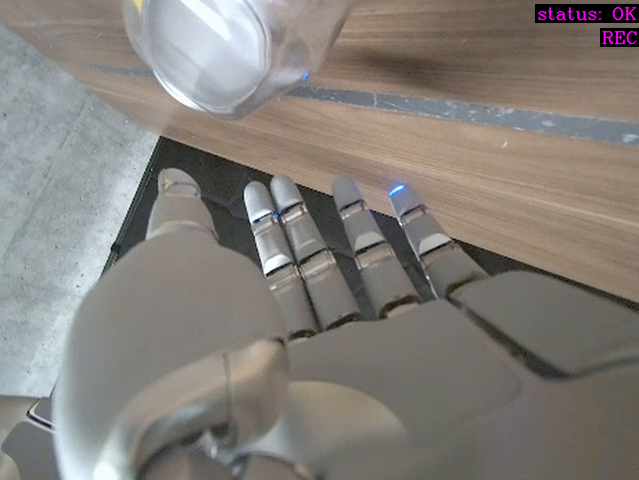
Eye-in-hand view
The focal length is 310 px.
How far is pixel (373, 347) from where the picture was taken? 6.7 cm.
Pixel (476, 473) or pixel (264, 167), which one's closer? Pixel (476, 473).
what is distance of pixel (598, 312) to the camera 6.7 cm.
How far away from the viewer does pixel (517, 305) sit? 7.2 cm.
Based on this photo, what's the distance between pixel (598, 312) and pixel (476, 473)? 4.0 cm.
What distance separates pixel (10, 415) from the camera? 19.3 cm.
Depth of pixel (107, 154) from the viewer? 74.8 cm.
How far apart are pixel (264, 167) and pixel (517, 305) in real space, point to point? 52.8 cm.
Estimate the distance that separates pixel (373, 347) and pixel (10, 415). 28.3 cm.
